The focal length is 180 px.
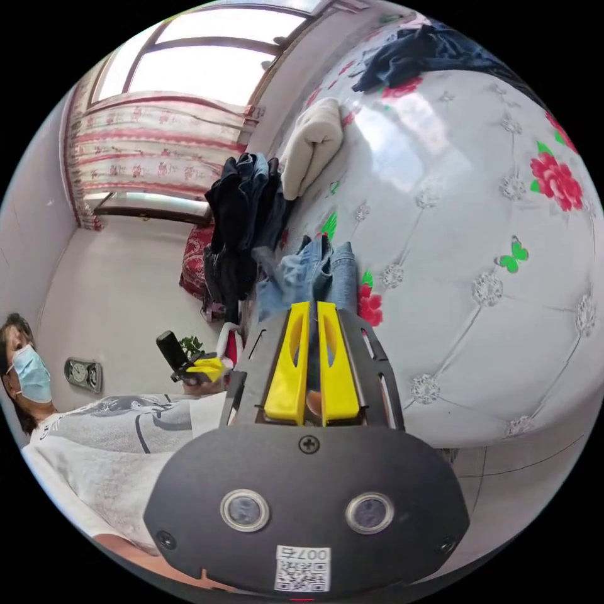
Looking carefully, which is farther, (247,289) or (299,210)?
(247,289)

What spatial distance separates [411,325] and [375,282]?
8.1cm

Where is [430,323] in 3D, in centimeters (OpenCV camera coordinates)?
(13.3, 1.5, 16.3)

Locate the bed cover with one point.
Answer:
(453, 207)

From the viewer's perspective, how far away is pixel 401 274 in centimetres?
20.2

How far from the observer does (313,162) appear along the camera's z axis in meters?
0.394

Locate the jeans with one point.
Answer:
(314, 270)

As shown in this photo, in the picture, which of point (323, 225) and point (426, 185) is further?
point (323, 225)

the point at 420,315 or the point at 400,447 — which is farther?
the point at 420,315

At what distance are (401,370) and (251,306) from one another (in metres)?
0.810

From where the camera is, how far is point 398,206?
0.208 meters

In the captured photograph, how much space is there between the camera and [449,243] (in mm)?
148

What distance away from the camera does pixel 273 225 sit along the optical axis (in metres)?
0.604

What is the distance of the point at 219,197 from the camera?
1.490ft

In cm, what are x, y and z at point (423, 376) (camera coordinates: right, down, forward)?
(12.6, 7.2, 15.8)

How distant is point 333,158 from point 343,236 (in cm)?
28.4

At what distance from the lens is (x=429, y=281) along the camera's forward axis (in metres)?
0.169

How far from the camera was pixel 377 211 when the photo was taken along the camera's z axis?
24.2cm

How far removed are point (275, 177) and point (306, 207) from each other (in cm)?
15.2
